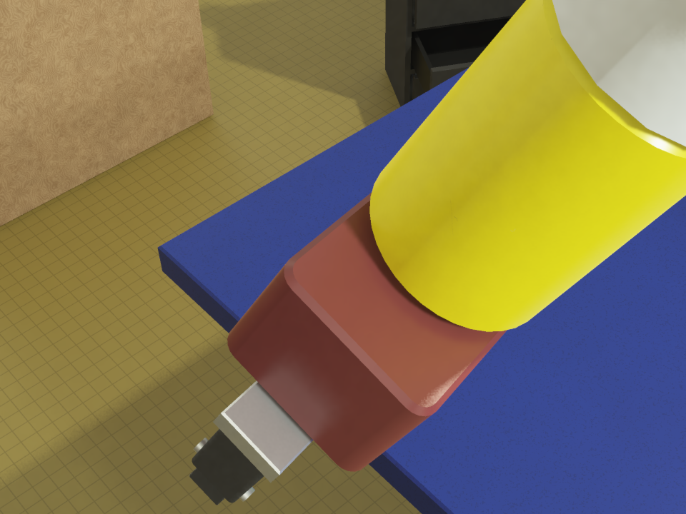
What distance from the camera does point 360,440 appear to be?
0.24 m

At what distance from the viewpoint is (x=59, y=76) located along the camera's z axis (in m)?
1.78

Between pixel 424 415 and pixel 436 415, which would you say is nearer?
pixel 424 415

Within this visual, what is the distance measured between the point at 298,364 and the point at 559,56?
9.0 cm

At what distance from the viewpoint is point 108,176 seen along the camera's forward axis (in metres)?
1.96

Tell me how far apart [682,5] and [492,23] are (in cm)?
188.7

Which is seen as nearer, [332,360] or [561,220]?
[561,220]

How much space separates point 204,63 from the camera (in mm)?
1982

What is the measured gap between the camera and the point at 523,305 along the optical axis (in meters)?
0.23

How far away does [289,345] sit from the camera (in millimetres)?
235

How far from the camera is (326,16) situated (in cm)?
230.5

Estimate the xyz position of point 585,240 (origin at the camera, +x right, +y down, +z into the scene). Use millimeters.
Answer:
(47, -3, 209)

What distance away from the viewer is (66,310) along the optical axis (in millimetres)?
1729

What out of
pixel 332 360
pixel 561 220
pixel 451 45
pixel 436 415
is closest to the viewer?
pixel 561 220

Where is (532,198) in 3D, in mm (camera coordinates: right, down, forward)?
(36, -11, 203)

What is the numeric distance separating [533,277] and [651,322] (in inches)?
21.77

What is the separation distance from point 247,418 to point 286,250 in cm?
55.7

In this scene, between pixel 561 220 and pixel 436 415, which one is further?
pixel 436 415

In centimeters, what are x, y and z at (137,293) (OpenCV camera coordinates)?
(-33.5, 5.9, 175.2)

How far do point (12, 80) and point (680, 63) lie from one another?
1672 millimetres

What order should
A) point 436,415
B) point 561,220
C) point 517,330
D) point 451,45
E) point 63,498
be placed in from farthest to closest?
1. point 451,45
2. point 63,498
3. point 517,330
4. point 436,415
5. point 561,220

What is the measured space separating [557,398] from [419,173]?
19.82 inches

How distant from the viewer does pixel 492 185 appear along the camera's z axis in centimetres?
20.7
